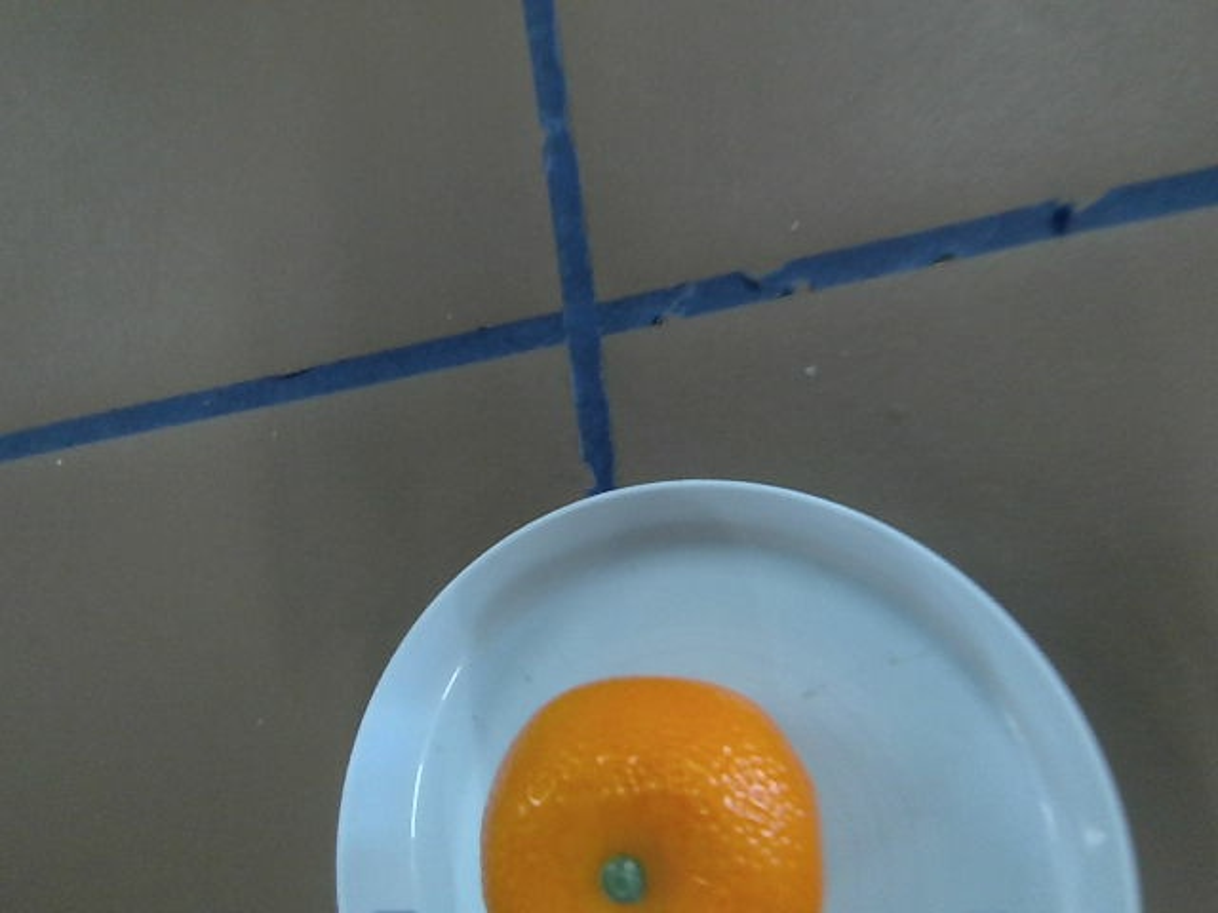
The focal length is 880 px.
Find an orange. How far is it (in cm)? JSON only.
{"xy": [649, 794], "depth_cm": 17.4}
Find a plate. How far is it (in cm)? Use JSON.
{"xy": [944, 742], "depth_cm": 20.6}
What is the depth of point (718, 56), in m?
0.251
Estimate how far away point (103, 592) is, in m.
0.284
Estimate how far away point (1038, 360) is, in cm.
21.6
